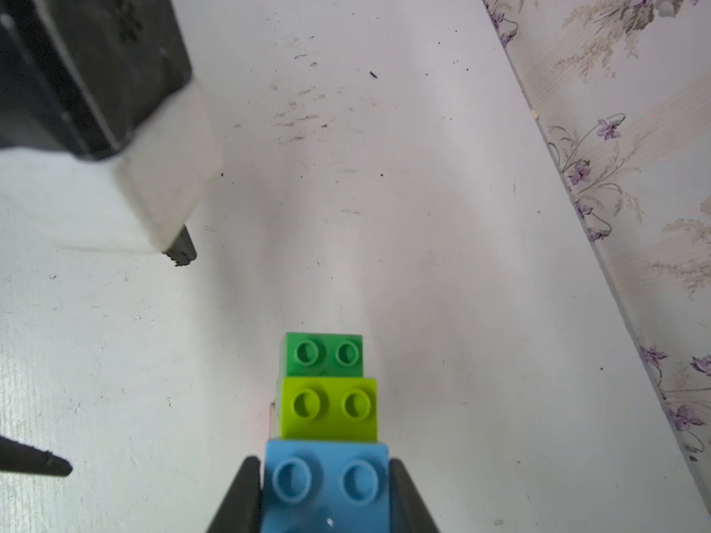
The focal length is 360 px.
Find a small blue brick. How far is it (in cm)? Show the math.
Pixel: (325, 523)
Endpoints: (261, 518), (389, 518)
Apparent size = 389 − 261 = 128 px
Real size ≈ 2.8 cm
Distance from the camera = focal length × real size / apparent size = 360 × 2.8 / 128 = 7.9 cm
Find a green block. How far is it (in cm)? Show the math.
Pixel: (314, 354)
Endpoints: (281, 355), (362, 355)
Apparent size = 362 − 281 = 81 px
Real size ≈ 2.3 cm
Distance from the camera = focal length × real size / apparent size = 360 × 2.3 / 81 = 10.2 cm
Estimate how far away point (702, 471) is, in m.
0.33
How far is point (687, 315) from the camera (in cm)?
31.9
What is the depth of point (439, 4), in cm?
39.7
